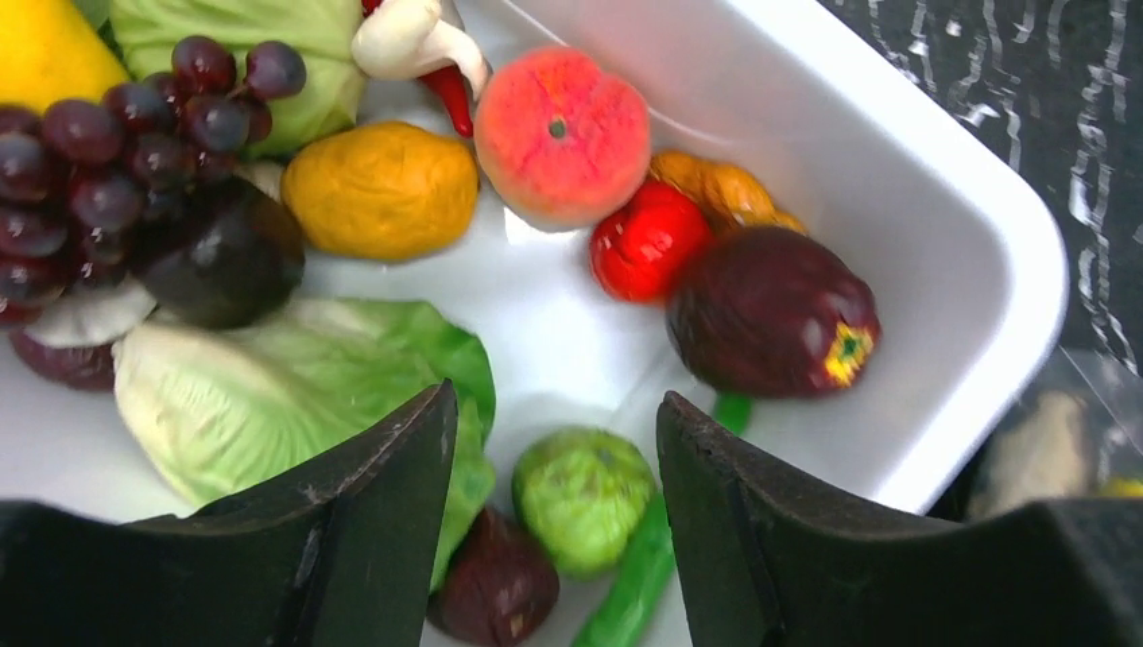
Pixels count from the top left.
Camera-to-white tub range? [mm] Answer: 190 mm.
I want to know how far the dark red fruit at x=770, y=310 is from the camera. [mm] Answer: 208 mm.
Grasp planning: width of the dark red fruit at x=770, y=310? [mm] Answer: 79 mm.
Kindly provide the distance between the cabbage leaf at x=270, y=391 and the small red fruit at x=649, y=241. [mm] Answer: 172 mm.
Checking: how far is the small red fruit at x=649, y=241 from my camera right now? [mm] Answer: 260 mm.
